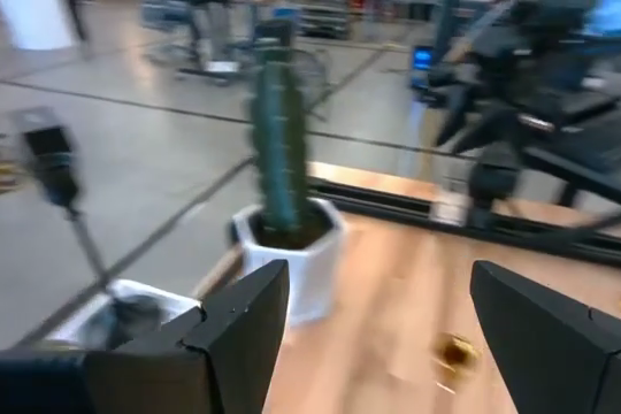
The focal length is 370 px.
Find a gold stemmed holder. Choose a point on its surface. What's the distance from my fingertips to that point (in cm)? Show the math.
Where the fingertips would meet: pixel (382, 275), depth ≈ 11.0 cm
Gold stemmed holder: pixel (455, 352), depth ≈ 28.6 cm
Forward = object depth - fingertip depth = 28.6 - 11.0 = 17.6 cm
Right of the fingertips ≈ 7.3 cm
Down from the fingertips ≈ 9.0 cm
Distance = sqrt(forward^2 + right^2 + down^2) = sqrt(17.6^2 + 7.3^2 + 9.0^2) = 21.1 cm
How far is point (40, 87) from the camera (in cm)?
380.1
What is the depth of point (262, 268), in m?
0.10
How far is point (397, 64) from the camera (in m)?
4.97
